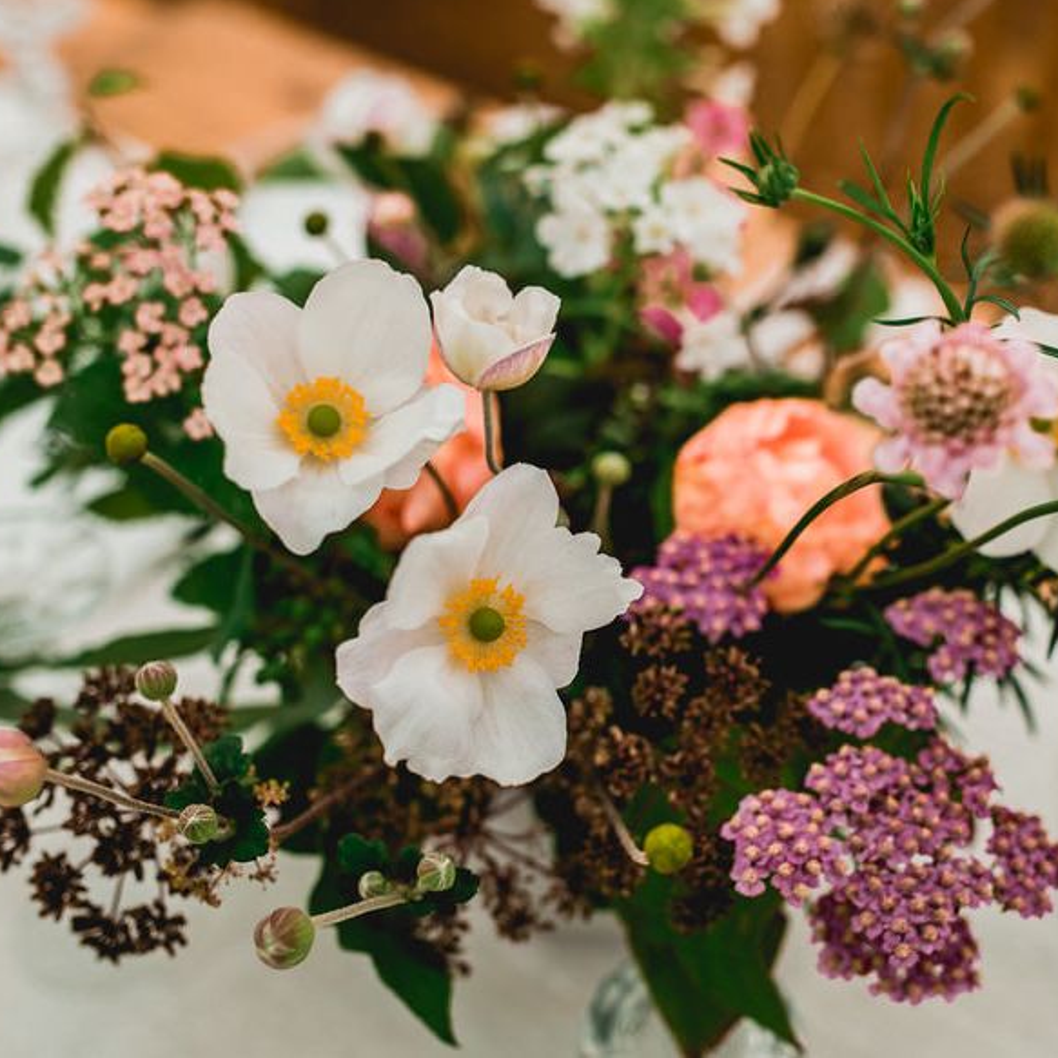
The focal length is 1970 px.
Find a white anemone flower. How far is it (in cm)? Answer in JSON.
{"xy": [483, 636], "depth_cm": 42.4}
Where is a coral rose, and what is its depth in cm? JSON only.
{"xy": [781, 489], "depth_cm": 48.1}
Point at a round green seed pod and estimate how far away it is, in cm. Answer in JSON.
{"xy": [1033, 236], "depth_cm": 49.3}
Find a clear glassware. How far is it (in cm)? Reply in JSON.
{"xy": [4, 583], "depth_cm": 65.6}
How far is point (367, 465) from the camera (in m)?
0.415
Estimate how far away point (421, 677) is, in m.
0.414
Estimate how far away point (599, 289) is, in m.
0.590
